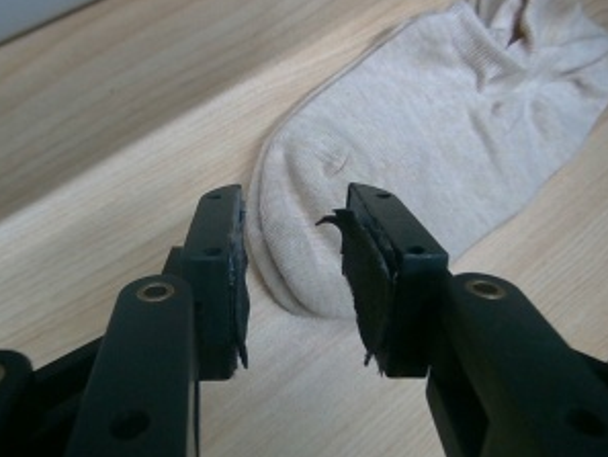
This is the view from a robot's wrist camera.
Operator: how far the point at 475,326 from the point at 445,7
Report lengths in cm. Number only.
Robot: 17.0
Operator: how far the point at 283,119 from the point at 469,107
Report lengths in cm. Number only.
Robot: 7.9
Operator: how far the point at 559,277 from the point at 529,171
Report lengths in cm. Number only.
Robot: 4.8
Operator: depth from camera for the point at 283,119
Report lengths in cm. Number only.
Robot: 15.8
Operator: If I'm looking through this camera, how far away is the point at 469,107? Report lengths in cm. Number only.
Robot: 18.5
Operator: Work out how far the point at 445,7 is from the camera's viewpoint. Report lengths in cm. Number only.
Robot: 19.5
